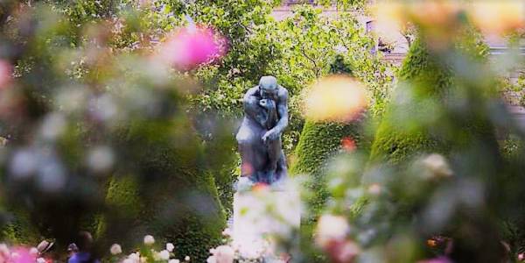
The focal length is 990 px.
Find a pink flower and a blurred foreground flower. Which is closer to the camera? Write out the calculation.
Pink flower: at (192, 47), depth ≈ 143.2 cm
Blurred foreground flower: at (335, 99), depth ≈ 126.6 cm
Compare the depths: 126.6 < 143.2
Answer: blurred foreground flower
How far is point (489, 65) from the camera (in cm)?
89.1
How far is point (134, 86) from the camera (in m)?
1.316
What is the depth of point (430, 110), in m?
0.895
